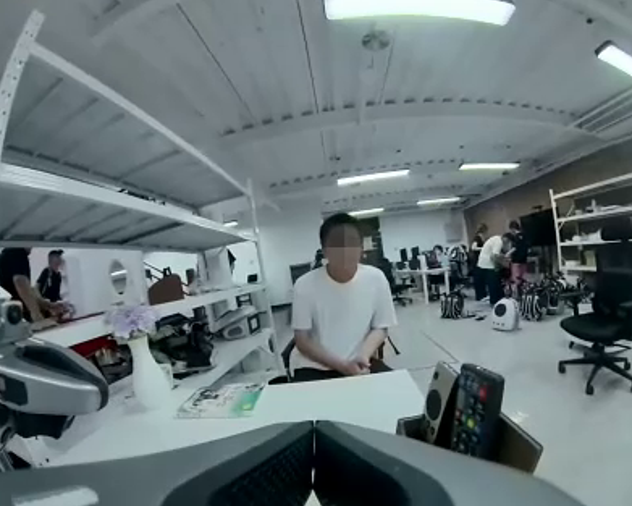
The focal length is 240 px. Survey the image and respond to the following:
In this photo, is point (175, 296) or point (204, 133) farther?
point (204, 133)

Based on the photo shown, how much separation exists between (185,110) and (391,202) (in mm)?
4403

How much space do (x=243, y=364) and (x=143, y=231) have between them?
1629 mm

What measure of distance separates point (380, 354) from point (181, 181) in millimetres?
1738

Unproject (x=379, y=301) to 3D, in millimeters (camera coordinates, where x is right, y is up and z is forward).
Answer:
(316, -236, 1180)

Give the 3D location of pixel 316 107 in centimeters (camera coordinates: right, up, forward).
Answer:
(-0.2, 168.1, 270.9)

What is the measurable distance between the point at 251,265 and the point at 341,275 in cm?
448.4

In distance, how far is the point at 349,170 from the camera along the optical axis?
471.6 cm

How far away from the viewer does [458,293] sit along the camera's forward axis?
3.525 metres

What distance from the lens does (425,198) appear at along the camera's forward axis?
5278 millimetres

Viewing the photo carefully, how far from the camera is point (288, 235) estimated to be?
5.728 metres

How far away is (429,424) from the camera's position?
0.714 feet

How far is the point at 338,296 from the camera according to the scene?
1.166 m

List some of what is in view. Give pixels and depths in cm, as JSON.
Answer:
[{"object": "remote control", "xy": [476, 409], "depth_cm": 14.6}]

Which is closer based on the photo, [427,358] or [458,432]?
[458,432]

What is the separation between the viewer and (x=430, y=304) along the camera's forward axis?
181.19 inches

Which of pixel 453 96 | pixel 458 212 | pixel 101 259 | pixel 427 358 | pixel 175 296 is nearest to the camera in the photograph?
pixel 175 296

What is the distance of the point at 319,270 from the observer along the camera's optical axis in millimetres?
1257
